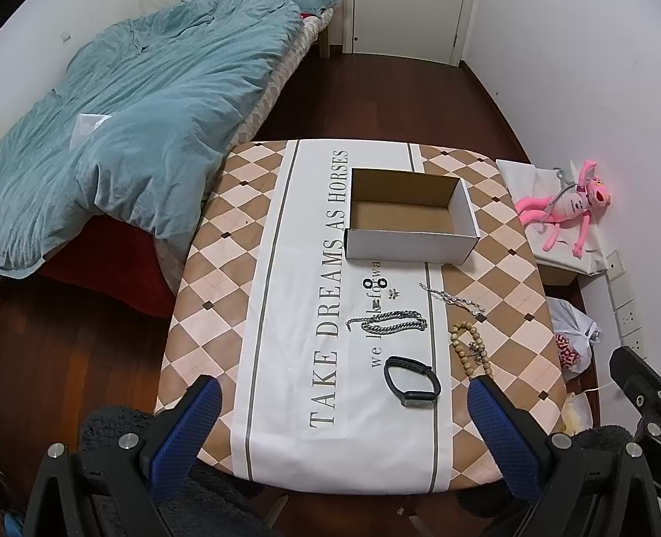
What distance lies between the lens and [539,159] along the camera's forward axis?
1.042 metres

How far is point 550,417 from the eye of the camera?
0.285m

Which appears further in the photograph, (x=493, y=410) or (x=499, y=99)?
(x=499, y=99)

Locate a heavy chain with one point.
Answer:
(389, 323)

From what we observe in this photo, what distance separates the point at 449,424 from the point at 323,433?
0.152 meters

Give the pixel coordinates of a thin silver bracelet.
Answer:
(451,299)

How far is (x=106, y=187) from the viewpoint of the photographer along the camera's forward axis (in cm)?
36.2

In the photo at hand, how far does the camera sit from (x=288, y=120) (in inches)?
54.69

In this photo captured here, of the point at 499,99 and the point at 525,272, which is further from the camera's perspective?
the point at 499,99

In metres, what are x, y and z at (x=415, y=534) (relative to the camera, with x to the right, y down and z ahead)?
(0.212, 0.679, 0.521)

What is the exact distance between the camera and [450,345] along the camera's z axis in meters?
0.359

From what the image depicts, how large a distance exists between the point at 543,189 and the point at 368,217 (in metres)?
0.811

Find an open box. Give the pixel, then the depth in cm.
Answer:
(409,245), 39.1 cm

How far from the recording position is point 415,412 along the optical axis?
12.52 inches

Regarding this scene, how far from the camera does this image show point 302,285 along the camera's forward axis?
0.409 meters

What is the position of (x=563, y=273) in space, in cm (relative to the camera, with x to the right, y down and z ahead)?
(73.4, 0.2, 74.4)

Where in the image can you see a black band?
[411, 382]

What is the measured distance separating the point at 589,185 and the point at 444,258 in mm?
728

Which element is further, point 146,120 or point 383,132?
point 383,132

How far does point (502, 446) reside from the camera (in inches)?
2.88

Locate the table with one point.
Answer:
(223, 270)

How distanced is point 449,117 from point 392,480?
1701mm
